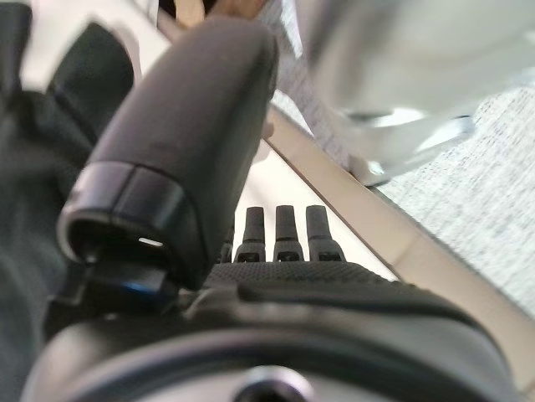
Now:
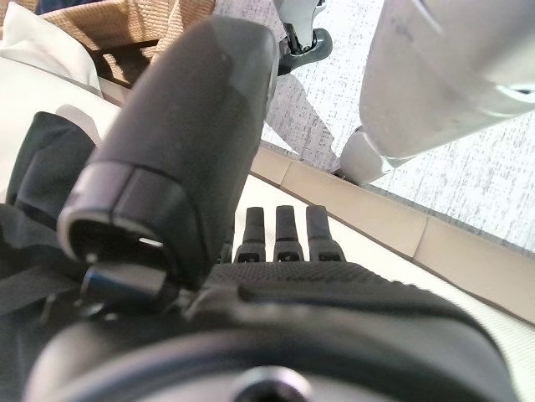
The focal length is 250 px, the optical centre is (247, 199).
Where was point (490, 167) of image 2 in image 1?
[510, 212]
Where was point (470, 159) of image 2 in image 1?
[492, 198]
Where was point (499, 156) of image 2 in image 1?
[523, 204]
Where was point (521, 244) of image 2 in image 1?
[514, 300]
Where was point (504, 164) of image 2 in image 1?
[526, 214]
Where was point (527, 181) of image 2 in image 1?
out of view
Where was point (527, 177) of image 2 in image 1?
out of view
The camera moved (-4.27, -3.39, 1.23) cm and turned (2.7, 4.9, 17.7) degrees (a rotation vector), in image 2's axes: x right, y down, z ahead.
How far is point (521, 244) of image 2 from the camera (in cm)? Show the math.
Match in image 1: (514, 300)
Lens distortion: small
Without the rotation = (514, 300) rotated by (-2.7, -4.9, -17.7) degrees = (493, 227)
Disparity in x = 493 - 521 = -28 px
Pixels from centre = 493 - 247 = 246 px
Depth = (focal length × move right - pixels from centre × move ahead) / disparity = (250 × (-4.27) - 246 × 1.23) / (-28) = (-1067.5 - 302.58) / (-28) = -1370.08 / (-28) = 48.9 cm
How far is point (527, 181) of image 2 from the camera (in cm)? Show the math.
Match in image 1: out of view, so can't triangulate
Estimated depth ≈ 48.8 cm
